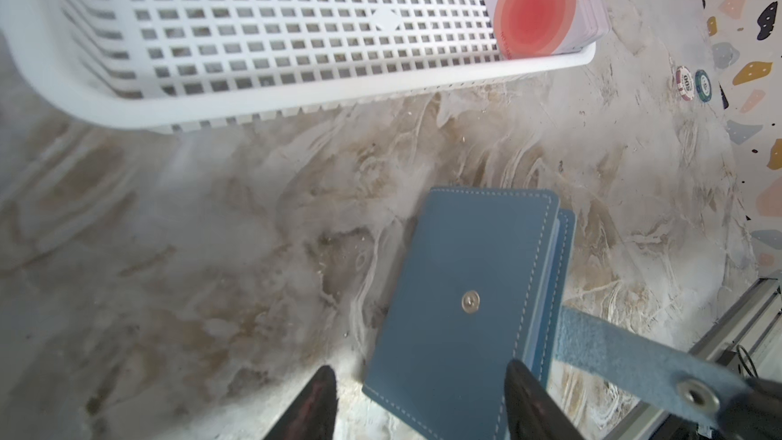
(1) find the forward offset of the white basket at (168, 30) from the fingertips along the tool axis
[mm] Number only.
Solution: 83
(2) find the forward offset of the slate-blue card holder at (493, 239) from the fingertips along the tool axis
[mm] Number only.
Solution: 55
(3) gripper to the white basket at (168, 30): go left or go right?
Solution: left
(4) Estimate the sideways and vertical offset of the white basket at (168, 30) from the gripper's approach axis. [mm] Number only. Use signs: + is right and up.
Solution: (-103, 94)
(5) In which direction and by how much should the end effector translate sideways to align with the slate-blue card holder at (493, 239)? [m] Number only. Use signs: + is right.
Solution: 0.034
